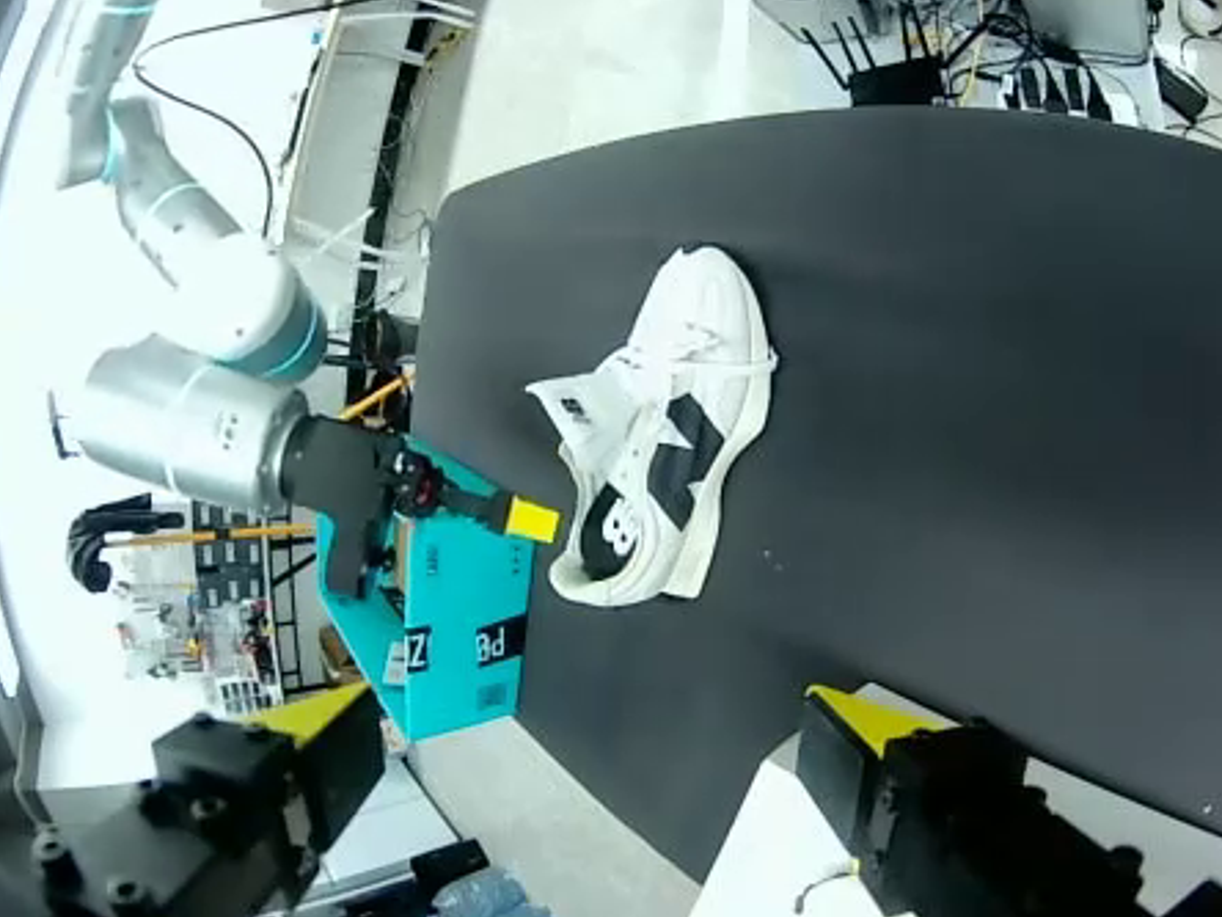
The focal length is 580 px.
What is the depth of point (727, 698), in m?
0.46
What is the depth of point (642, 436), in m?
0.40
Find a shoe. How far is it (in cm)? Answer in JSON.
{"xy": [653, 425], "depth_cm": 40.2}
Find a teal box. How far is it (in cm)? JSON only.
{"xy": [438, 665], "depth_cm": 62.3}
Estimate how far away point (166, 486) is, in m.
0.33
